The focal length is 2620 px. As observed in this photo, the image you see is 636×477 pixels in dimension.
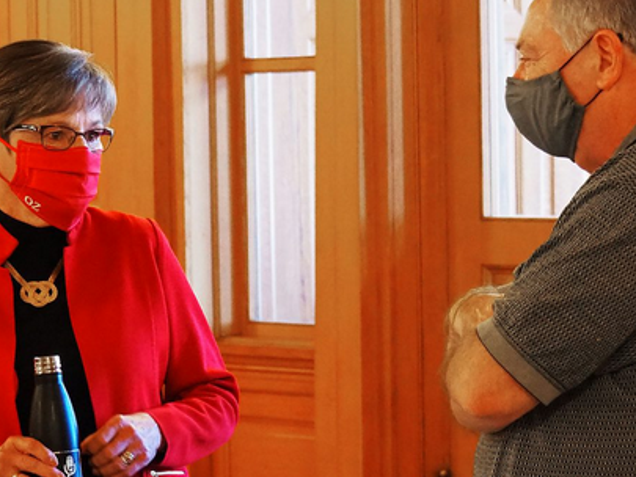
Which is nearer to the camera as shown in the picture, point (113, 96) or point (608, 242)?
point (608, 242)

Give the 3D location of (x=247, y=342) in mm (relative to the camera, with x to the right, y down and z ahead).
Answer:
(-227, 336, 8404)

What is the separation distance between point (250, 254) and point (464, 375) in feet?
16.7

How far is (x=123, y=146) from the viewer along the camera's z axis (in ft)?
27.9

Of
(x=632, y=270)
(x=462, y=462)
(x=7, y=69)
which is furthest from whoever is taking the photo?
(x=462, y=462)

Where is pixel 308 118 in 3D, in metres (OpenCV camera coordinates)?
(-0.03, -0.38, 8.29)

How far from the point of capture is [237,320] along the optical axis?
860cm

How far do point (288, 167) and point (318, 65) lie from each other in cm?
60

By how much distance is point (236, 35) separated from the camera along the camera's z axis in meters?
8.54

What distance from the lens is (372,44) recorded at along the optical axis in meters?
7.70

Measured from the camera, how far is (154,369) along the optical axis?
13.6ft

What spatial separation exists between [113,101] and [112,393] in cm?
48

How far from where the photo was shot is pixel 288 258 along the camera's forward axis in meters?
8.42

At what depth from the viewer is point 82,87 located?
402 centimetres

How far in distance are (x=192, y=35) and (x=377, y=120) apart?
974mm

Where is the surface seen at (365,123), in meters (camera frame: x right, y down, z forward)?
(0.14, -0.34, 7.69)

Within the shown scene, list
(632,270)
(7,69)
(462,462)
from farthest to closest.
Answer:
(462,462) → (7,69) → (632,270)

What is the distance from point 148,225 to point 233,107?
4268 mm

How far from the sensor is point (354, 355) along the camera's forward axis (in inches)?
305

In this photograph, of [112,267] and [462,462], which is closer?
[112,267]

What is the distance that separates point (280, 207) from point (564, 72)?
4723 millimetres

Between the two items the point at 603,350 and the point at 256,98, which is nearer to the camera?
the point at 603,350

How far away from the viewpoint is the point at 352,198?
25.3ft
